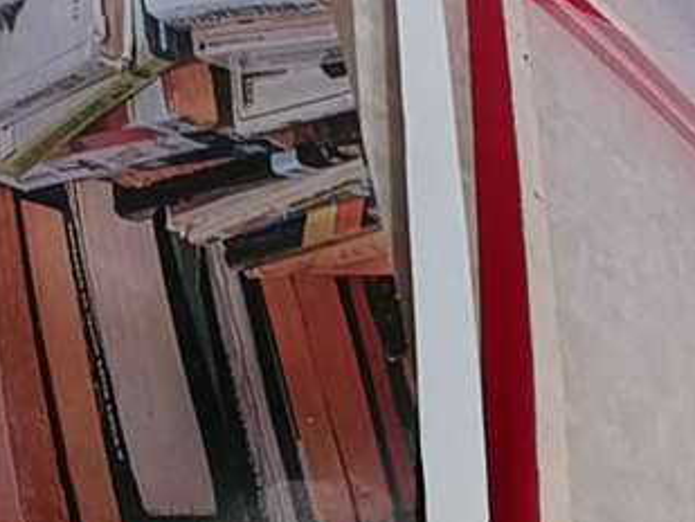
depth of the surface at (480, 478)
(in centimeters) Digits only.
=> 22.0
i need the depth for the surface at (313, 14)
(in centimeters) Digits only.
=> 26.1
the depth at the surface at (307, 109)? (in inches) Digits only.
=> 9.4
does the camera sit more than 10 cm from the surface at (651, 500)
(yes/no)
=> yes
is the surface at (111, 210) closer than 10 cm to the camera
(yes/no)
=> no
